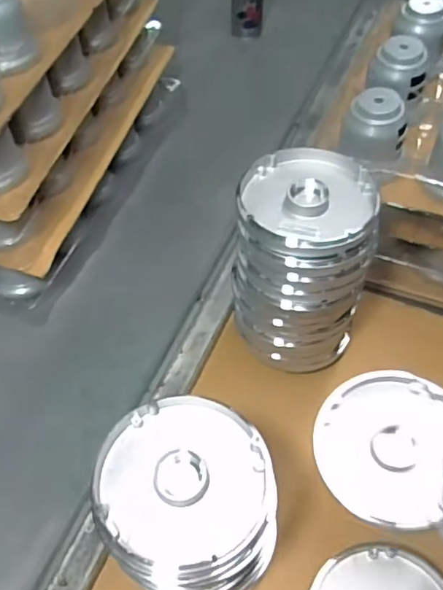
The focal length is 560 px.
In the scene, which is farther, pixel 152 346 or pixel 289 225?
pixel 152 346

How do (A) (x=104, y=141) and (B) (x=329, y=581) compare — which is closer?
(B) (x=329, y=581)

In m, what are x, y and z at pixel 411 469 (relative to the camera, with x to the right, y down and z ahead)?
(0.172, 0.158, 0.510)

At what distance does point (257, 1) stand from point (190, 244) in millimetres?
590

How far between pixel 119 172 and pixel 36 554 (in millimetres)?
583

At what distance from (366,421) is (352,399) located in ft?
0.081

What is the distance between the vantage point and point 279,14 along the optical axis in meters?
1.222

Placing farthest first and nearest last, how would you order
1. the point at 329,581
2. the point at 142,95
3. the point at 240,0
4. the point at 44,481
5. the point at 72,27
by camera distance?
1. the point at 240,0
2. the point at 142,95
3. the point at 72,27
4. the point at 44,481
5. the point at 329,581

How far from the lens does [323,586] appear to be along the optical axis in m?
0.536

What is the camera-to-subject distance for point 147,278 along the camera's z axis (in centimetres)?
80.6

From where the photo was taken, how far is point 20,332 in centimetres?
75.7

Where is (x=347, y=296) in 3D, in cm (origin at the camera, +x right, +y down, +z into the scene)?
(13.6, 0.2, 61.4)

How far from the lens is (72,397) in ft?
2.308

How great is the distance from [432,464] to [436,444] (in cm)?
1.9

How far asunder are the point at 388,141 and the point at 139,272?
0.375 m

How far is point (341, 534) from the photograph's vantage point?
58.8 cm

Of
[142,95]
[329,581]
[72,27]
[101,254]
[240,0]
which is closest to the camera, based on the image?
[329,581]

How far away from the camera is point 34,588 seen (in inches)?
22.48

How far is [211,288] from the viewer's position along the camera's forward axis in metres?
0.791

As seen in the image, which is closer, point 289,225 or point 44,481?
point 289,225

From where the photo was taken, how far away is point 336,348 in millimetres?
725

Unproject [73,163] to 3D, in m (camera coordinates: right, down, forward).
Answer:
(-0.213, -0.188, 0.807)

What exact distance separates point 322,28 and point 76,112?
2.195 ft
